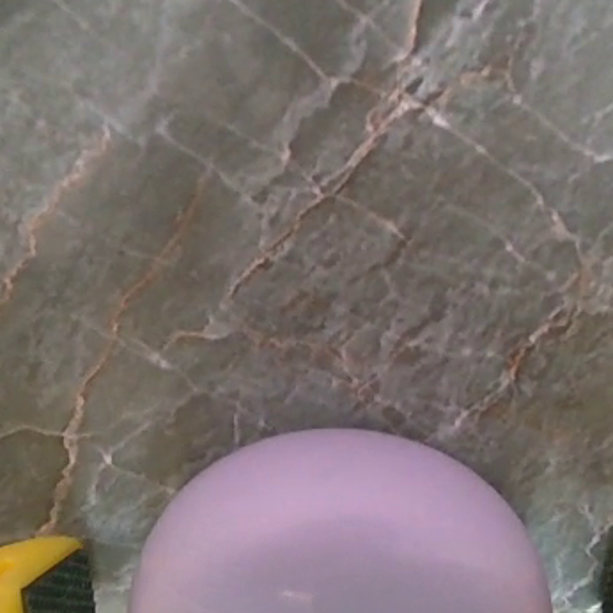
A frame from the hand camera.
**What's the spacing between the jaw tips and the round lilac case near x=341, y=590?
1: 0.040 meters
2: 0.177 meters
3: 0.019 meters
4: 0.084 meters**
3

